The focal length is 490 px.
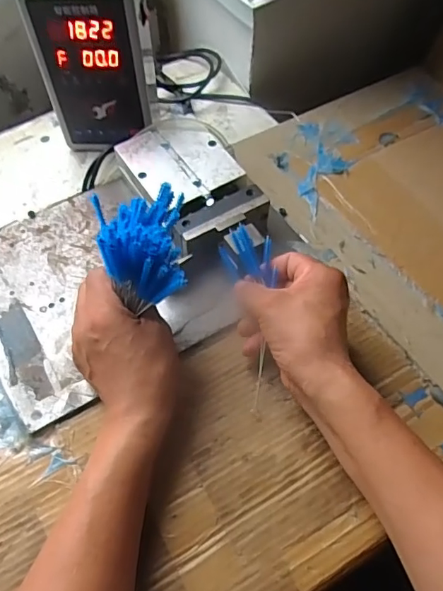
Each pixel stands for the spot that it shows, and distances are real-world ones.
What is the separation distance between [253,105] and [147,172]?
21.8 cm

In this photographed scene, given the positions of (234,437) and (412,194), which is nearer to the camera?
(234,437)

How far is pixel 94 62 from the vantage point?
1.654ft

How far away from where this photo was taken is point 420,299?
47.3 centimetres

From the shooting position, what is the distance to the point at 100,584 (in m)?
0.293

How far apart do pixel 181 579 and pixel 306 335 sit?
0.202m

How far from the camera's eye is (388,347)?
44.3cm

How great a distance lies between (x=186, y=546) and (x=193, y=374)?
14.0 centimetres

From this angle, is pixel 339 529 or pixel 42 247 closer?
pixel 339 529

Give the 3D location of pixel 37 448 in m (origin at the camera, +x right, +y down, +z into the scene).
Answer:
(-0.155, 0.128, 0.388)

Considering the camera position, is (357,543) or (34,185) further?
(34,185)

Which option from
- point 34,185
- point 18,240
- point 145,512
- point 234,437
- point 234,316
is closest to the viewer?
point 145,512

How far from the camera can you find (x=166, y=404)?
360mm

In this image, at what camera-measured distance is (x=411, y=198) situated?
1.813 ft

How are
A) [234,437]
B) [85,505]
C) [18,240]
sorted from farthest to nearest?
[18,240]
[234,437]
[85,505]

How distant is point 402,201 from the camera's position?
0.549 m

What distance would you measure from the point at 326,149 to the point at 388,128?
0.090 meters

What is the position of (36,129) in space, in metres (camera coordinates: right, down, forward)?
(-0.235, -0.208, 0.623)

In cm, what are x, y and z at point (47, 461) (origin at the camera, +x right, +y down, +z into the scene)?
(-14.4, 13.7, 38.3)

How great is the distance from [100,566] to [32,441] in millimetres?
135

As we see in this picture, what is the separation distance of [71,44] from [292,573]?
0.510 metres

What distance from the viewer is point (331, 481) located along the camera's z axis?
378 mm

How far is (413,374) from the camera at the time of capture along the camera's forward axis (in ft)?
1.412
